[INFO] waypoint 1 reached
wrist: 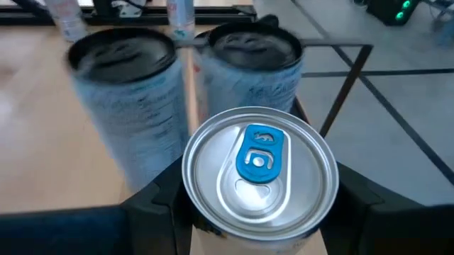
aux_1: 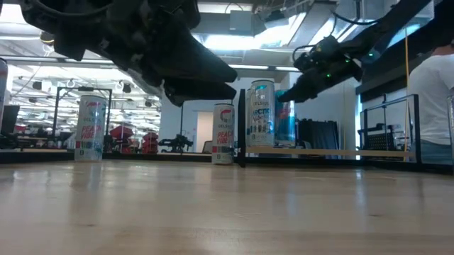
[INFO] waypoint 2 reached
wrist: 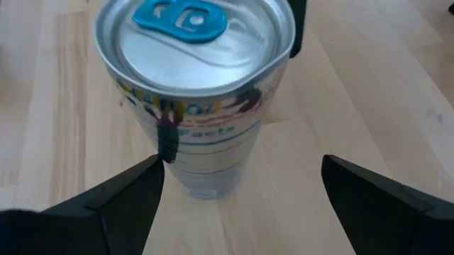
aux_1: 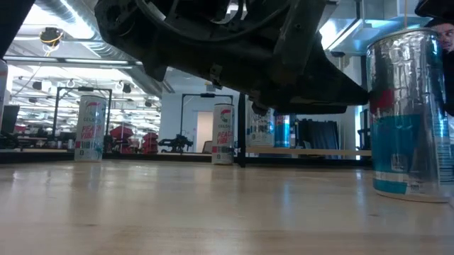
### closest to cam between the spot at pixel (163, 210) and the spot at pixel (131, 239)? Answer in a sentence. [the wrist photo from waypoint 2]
Between the spot at pixel (131, 239) and the spot at pixel (163, 210), the nearer to the camera turns out to be the spot at pixel (131, 239).

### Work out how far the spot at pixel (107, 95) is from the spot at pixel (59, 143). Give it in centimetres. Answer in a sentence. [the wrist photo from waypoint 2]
The spot at pixel (59, 143) lies at a distance from the spot at pixel (107, 95) of about 5.7 cm.

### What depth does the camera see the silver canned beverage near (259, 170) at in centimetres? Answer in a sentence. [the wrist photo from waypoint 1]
The estimated depth of the silver canned beverage near (259, 170) from the camera is 8.3 cm.

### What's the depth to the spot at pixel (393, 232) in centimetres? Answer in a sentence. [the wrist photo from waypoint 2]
From the look of it, the spot at pixel (393, 232) is 7.3 cm from the camera.

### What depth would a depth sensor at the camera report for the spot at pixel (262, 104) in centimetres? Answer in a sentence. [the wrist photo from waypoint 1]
The camera's distance to the spot at pixel (262, 104) comes out to 12.2 cm.

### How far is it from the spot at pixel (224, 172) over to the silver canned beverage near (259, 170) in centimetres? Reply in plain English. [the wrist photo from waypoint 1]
Straight-line distance, the spot at pixel (224, 172) to the silver canned beverage near (259, 170): 1.2 cm.

